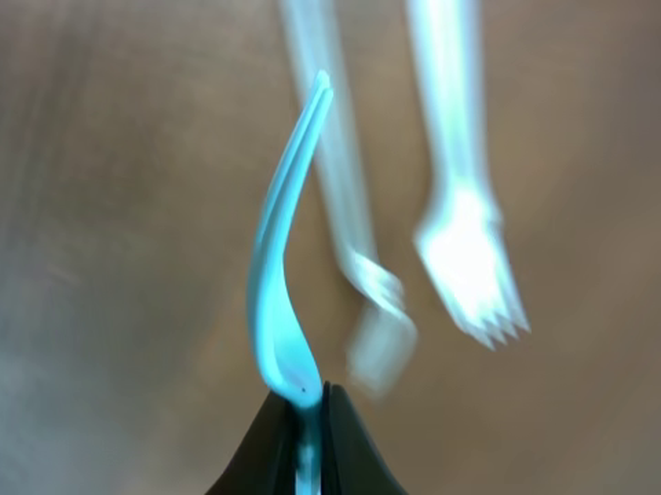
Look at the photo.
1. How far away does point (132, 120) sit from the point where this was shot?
It's roughly 12.0 centimeters from the lens.
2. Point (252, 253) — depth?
It's 15.4 centimeters away.
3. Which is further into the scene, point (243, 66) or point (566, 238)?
Point (566, 238) is further away.
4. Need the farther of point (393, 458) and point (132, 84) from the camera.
point (393, 458)
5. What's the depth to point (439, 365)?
Approximately 23.0 centimeters.
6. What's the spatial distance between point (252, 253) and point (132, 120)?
Somewhere around 5.7 centimeters.
